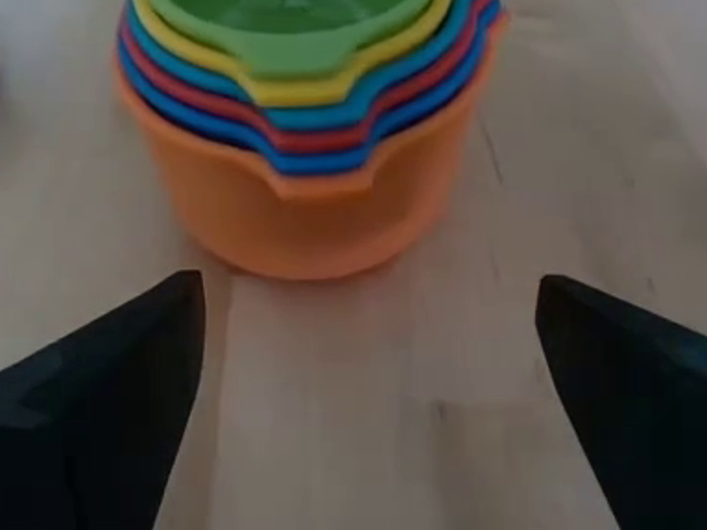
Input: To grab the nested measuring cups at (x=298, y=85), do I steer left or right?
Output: left
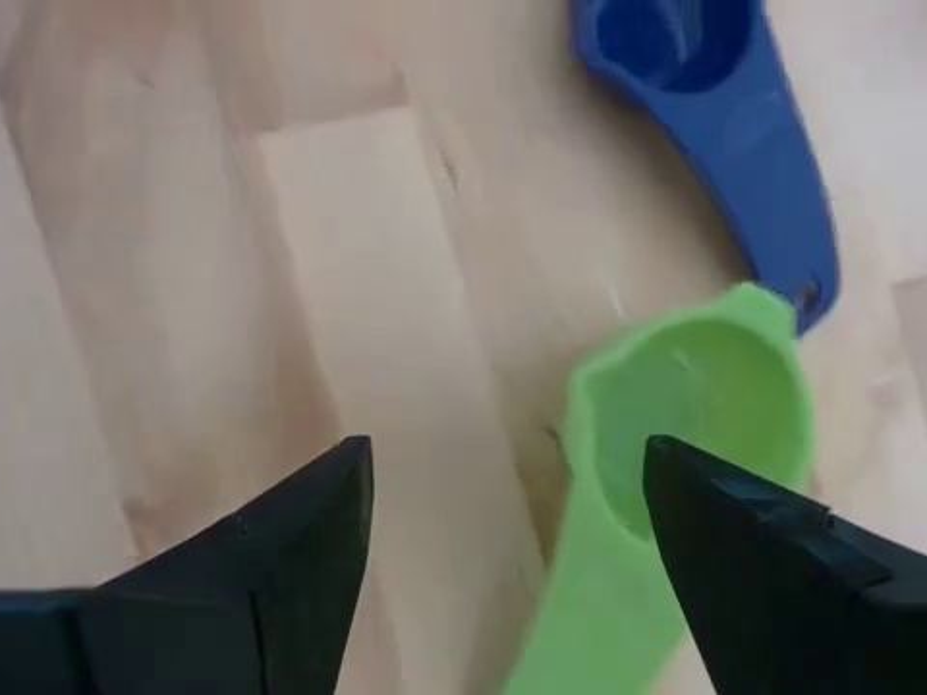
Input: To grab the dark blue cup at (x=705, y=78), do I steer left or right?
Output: right
